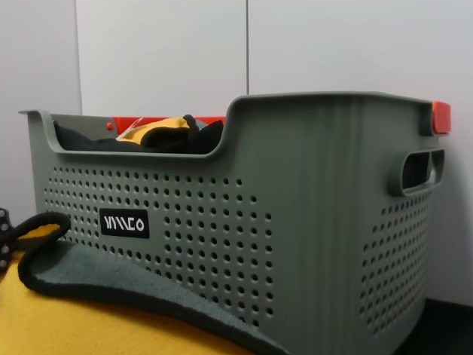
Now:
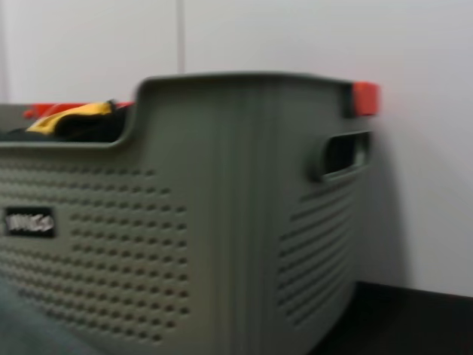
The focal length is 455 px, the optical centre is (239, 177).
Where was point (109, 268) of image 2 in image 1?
[196, 269]
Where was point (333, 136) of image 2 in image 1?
[410, 152]
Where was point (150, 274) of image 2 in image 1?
[236, 275]
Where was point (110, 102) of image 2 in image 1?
[188, 116]
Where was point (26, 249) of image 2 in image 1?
[118, 249]
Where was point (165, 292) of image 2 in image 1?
[251, 293]
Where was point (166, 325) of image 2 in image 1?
[252, 323]
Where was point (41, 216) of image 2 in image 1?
[133, 218]
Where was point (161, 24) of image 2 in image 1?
[232, 43]
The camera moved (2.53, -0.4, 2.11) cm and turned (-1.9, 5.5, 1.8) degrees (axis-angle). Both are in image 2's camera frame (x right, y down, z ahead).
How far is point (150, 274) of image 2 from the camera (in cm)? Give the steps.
Same point in image 1: (236, 275)
Lens distortion: small
With the camera's turn undone = (236, 275) rotated by (1.9, -5.5, -1.8) degrees = (195, 260)
Disparity in x = 195 - 150 = 45 px
Pixels from centre = 195 - 239 = -44 px
Depth = (focal length * move right - pixels from centre * move ahead) / disparity = (455 * 2.53 - (-44) * 2.11) / 45 = (1151.15 - (-92.84)) / 45 = 1243.99 / 45 = 27.6 cm
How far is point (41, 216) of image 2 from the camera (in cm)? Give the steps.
Same point in image 1: (133, 218)
Lens distortion: small
With the camera's turn undone = (133, 218) rotated by (1.9, -5.5, -1.8) degrees = (87, 208)
Disparity in x = 87 - 41 = 46 px
Pixels from centre = 87 - 239 = -152 px
Depth = (focal length * move right - pixels from centre * move ahead) / disparity = (455 * 2.53 - (-152) * 2.11) / 46 = (1151.15 - (-320.72)) / 46 = 1471.87 / 46 = 32.0 cm
